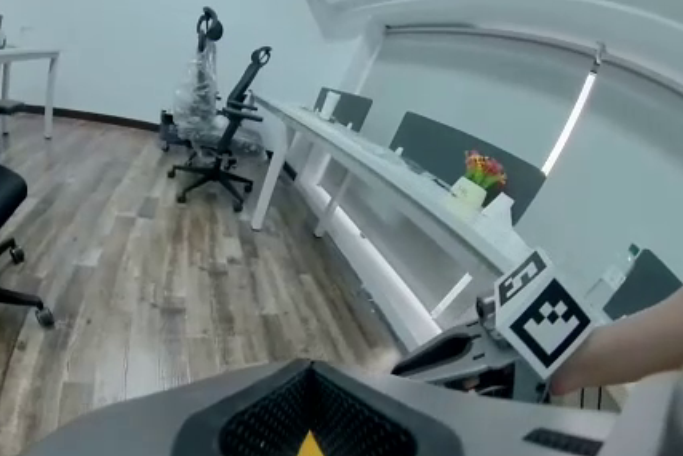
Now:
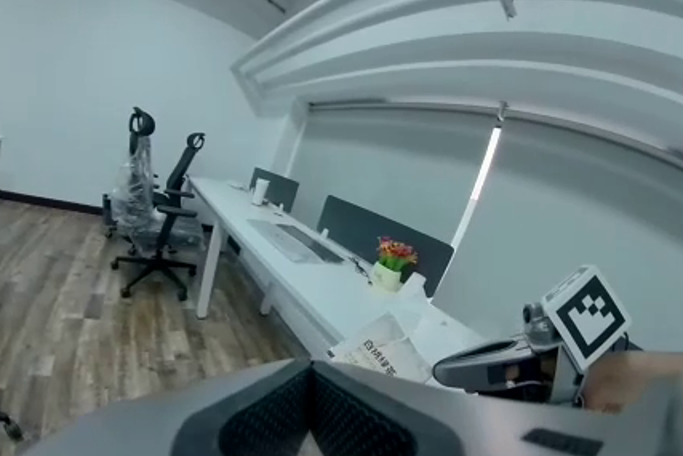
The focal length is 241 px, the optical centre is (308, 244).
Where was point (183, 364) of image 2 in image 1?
[234, 268]
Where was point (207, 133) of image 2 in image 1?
[273, 48]
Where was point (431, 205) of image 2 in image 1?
[519, 132]
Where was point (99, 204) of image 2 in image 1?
[157, 120]
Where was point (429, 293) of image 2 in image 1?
[515, 217]
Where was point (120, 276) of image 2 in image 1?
[176, 183]
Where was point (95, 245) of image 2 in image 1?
[151, 156]
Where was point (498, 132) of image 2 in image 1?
[593, 76]
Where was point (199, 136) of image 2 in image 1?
[265, 51]
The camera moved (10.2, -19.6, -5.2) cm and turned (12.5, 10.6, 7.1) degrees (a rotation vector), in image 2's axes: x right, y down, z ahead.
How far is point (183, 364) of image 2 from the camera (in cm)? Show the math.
Same point in image 1: (234, 268)
Lens distortion: too large to triangulate
Depth ≈ 108.3 cm
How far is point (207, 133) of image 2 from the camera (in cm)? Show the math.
Same point in image 1: (273, 48)
Lens distortion: too large to triangulate
Depth ≈ 251.3 cm
